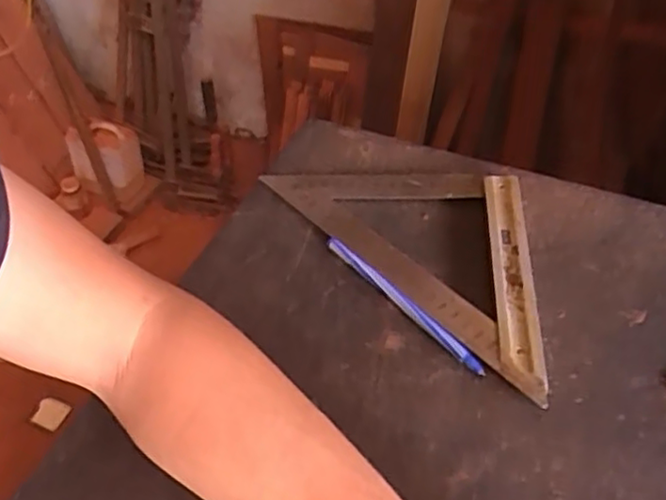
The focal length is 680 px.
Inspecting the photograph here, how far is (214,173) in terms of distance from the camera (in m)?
1.549

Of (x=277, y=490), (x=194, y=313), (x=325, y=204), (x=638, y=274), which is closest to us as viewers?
(x=277, y=490)

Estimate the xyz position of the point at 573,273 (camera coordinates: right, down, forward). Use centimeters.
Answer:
(15.8, 1.5, 44.9)

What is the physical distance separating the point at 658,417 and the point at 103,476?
1.004ft

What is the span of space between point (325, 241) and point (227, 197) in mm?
1126

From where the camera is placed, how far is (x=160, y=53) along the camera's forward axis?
58.52 inches

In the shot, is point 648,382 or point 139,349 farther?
point 648,382

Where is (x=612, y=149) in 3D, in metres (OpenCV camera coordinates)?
(0.504, -0.181, 1.229)

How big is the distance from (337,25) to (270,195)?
0.969 metres

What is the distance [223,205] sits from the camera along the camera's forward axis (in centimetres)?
157.2

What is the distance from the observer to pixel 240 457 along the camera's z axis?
31.2 cm

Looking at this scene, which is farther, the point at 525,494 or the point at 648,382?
the point at 648,382

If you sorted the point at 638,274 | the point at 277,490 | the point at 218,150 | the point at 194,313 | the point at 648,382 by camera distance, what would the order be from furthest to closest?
the point at 218,150 > the point at 638,274 > the point at 648,382 > the point at 194,313 > the point at 277,490

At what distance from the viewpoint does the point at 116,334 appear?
1.064 ft

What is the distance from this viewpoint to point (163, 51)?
1483 millimetres

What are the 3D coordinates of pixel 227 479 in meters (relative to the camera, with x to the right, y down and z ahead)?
(-0.049, 0.106, 0.313)

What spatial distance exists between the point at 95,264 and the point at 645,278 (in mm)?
341

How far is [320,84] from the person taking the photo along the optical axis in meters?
1.390

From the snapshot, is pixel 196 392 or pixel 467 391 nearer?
pixel 196 392

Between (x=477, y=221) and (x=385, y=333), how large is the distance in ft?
0.378

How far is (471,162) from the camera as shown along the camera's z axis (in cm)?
51.6

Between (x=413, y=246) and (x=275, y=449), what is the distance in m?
0.197

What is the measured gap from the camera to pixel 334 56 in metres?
1.371
